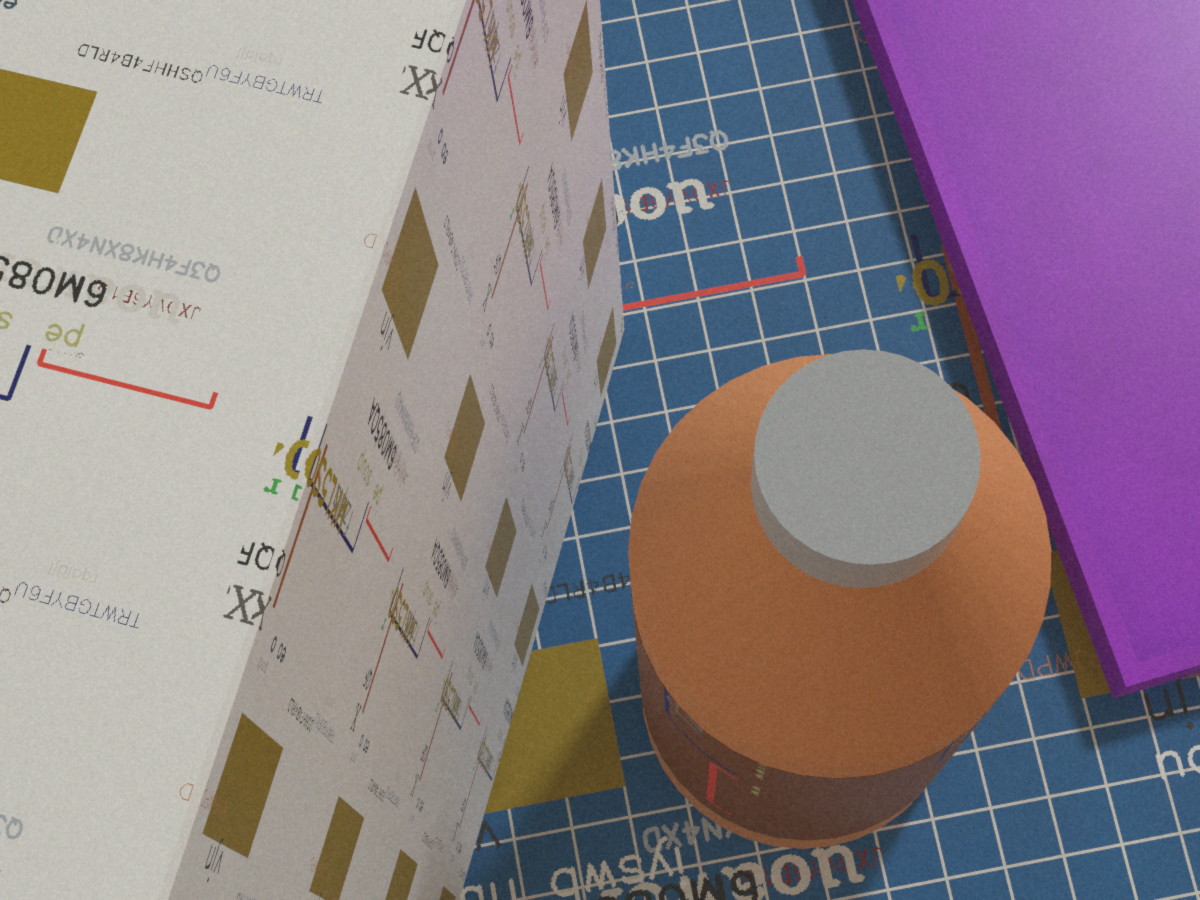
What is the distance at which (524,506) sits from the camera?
14.45 inches

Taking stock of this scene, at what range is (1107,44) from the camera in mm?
464

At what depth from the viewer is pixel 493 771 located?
416 millimetres

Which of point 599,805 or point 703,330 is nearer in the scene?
point 599,805

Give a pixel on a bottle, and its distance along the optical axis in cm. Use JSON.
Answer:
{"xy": [829, 592], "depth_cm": 28.2}

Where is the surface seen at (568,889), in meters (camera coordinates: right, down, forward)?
(-0.006, 0.090, 0.413)

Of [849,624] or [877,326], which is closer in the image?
[849,624]

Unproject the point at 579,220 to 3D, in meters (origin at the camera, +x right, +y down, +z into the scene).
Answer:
(-0.004, -0.040, 0.348)

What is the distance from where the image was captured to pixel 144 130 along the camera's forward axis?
22.3 centimetres

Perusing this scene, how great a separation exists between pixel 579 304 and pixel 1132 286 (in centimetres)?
14.2

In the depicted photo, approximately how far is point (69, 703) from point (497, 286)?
4.16 inches

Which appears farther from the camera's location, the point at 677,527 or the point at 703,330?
the point at 703,330

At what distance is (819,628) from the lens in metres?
0.287

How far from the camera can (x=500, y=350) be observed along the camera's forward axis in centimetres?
30.4

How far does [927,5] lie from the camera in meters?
0.469

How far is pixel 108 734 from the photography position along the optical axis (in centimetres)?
20.3

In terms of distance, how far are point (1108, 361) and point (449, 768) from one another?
0.587 feet

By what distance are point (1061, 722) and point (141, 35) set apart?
26.5 centimetres
